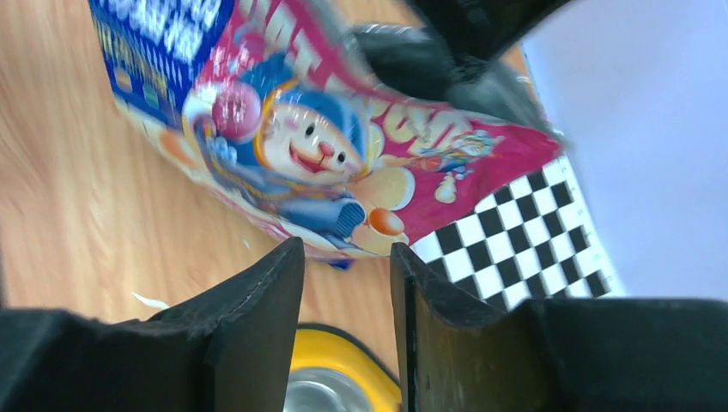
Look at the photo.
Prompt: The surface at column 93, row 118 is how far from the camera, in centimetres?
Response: 38.0

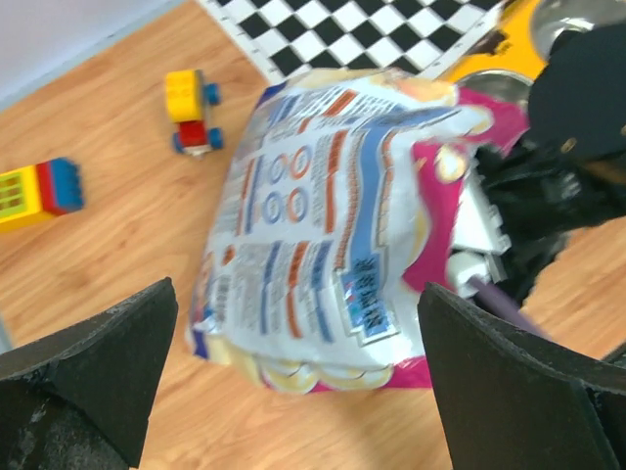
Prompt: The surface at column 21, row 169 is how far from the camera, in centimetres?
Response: 52.3

